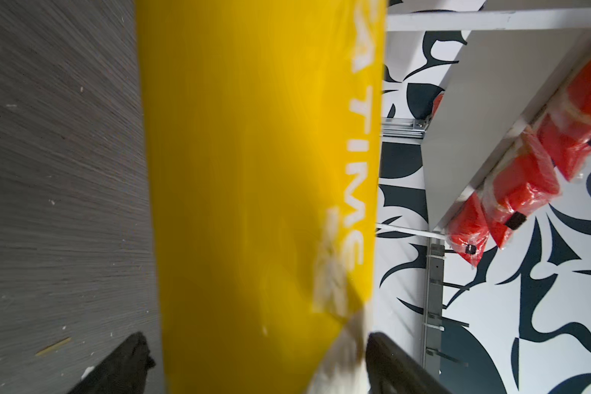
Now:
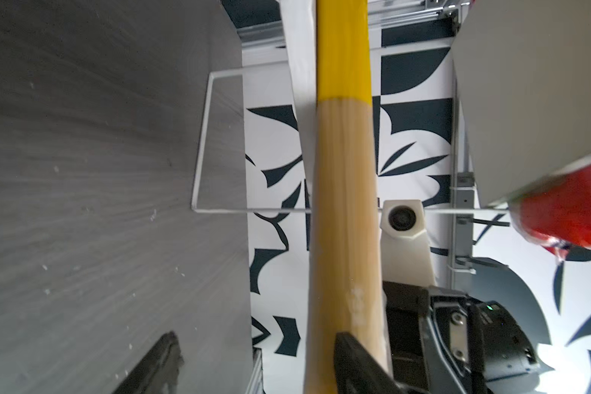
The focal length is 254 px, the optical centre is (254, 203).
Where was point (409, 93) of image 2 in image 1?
[397, 181]
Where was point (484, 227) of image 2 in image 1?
[455, 291]
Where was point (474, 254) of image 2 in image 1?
[444, 316]
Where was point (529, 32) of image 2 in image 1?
[450, 134]
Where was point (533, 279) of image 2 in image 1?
[492, 348]
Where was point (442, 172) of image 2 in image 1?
[420, 242]
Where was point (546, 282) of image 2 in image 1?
[506, 354]
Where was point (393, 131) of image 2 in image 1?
[385, 205]
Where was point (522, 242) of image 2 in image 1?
[483, 313]
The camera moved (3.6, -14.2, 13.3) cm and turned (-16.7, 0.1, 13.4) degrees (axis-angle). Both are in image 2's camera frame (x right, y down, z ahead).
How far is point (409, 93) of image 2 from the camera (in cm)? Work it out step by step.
Same point in image 1: (397, 181)
Lens distortion: small, but non-square pixels can throw off triangulation
Depth ≈ 53.5 cm
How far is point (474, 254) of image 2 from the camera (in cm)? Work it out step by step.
Same point in image 1: (444, 316)
Lens distortion: small, but non-square pixels can throw off triangulation
Depth ≈ 52.9 cm
